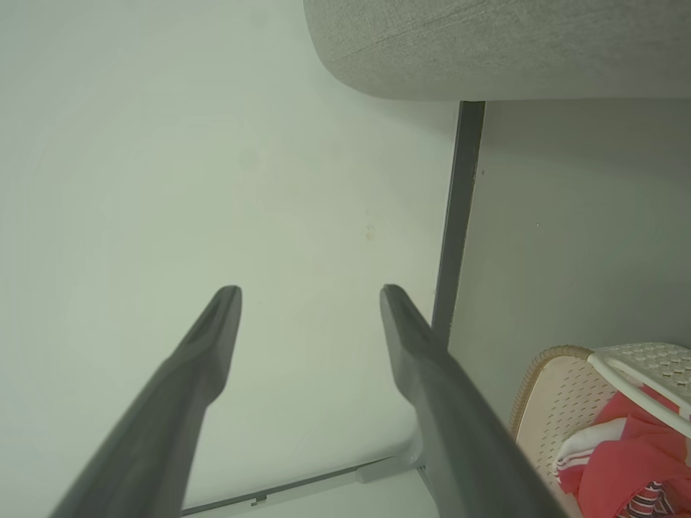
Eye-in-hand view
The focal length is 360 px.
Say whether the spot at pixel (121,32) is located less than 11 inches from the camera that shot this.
nope
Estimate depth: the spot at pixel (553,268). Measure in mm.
539 millimeters
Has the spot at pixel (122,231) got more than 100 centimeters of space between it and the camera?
nope
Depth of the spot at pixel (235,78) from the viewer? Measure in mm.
489 millimeters
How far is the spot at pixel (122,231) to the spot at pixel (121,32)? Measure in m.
0.261 meters
